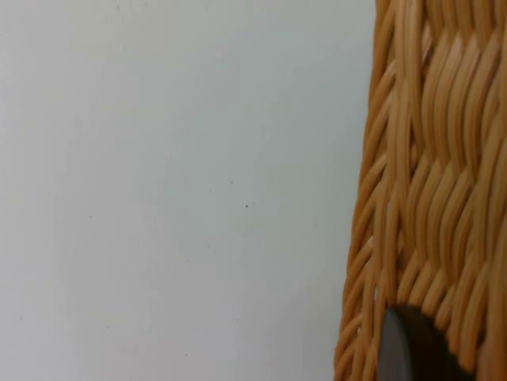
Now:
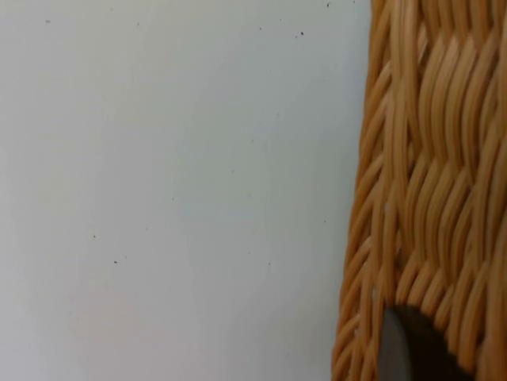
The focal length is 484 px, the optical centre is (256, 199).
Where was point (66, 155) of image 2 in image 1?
[213, 104]
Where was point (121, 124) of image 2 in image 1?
[258, 79]
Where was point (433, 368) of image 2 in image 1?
on the gripper
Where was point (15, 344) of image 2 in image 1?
[165, 262]
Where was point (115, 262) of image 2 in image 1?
[245, 200]
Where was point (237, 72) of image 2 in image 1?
[356, 35]
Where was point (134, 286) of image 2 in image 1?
[259, 222]
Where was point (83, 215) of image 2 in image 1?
[223, 157]
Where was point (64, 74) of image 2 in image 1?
[216, 33]
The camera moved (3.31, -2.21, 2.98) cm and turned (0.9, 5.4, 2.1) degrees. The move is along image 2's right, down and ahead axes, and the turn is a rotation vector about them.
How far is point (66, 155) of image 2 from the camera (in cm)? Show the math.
Match in image 1: (213, 104)
Lens distortion: small
Corrected for the turn = (213, 104) rotated by (-0.9, -5.4, -2.1) degrees = (163, 113)
Disparity in x = 163 - 66 = 97 px
Pixels from centre = 163 - 256 = -93 px
Depth = (focal length · move right - pixels from centre · move ahead) / disparity = (484 · 3.31 - (-93) · 2.98) / 97 = (1602.04 - (-277.14)) / 97 = 1879.18 / 97 = 19.4 cm
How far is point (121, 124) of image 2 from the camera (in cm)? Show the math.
Match in image 1: (258, 79)
Lens distortion: small
Corrected for the turn = (258, 79) rotated by (-0.9, -5.4, -2.1) degrees = (208, 87)
Disparity in x = 208 - 121 = 87 px
Pixels from centre = 208 - 256 = -48 px
Depth = (focal length · move right - pixels from centre · move ahead) / disparity = (484 · 3.31 - (-48) · 2.98) / 87 = (1602.04 - (-143.04)) / 87 = 1745.08 / 87 = 20.1 cm
